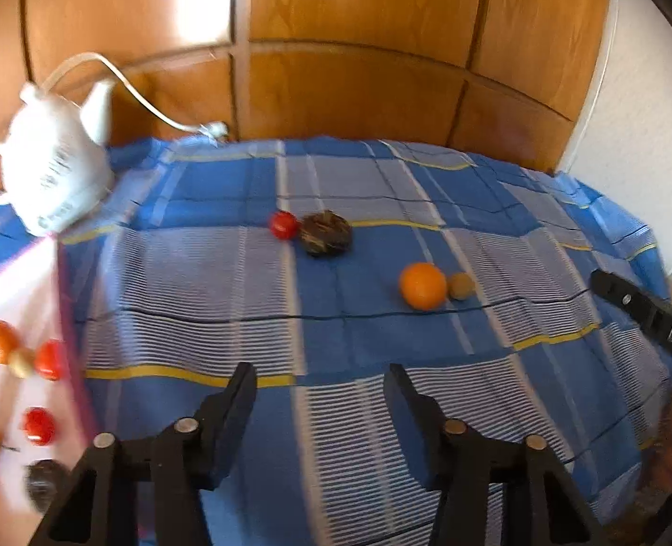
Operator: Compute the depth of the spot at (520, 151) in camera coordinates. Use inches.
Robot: About 21.0 inches.
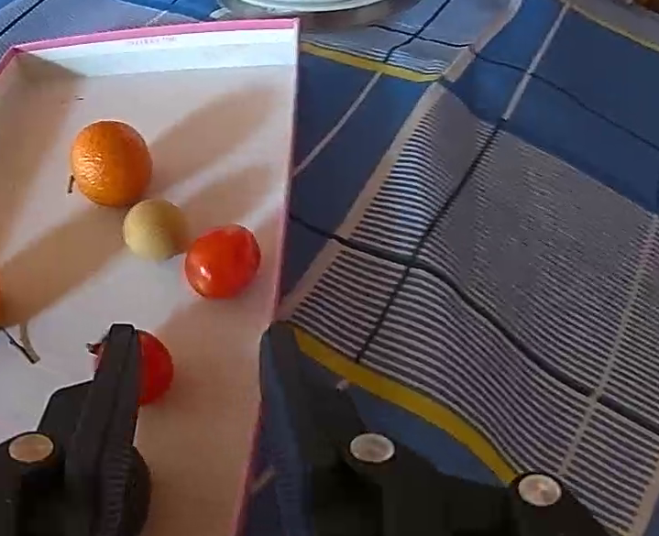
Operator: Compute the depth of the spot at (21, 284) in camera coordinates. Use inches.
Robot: About 8.9 inches.
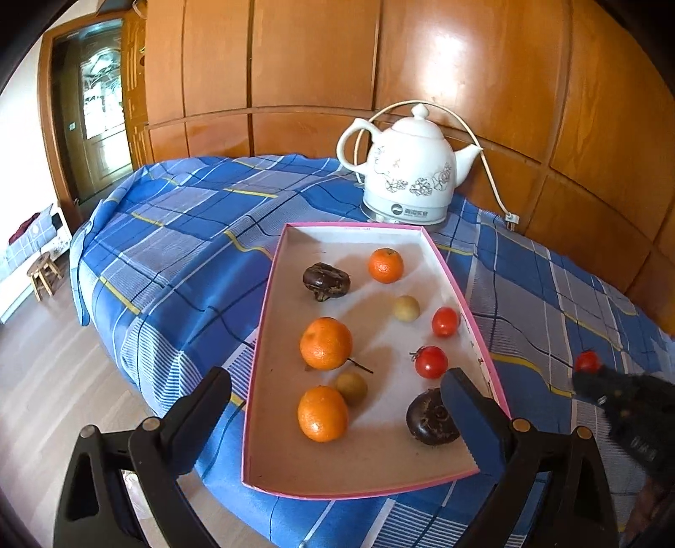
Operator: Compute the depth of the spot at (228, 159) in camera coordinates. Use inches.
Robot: About 25.7 inches.
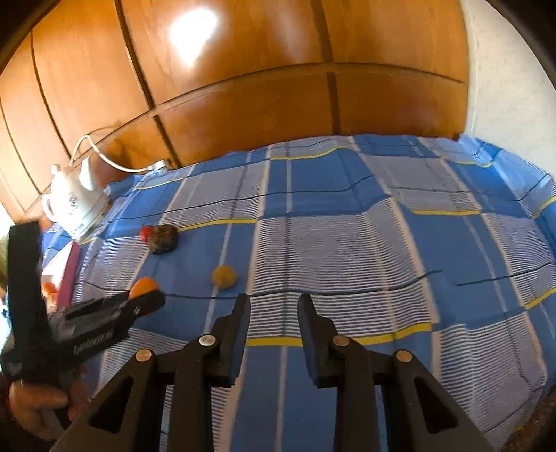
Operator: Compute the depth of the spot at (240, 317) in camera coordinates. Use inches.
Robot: About 3.7 inches.
